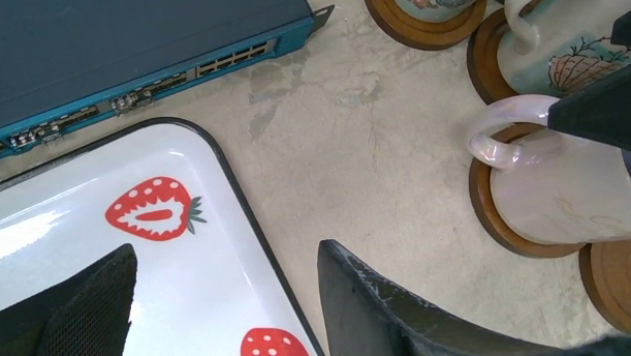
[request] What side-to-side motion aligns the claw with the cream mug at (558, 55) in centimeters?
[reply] Right 22.6 cm.
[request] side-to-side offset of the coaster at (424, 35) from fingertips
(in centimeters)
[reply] Right 15.1 cm.
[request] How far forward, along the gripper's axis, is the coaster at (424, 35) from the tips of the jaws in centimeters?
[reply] ~25.2 cm.
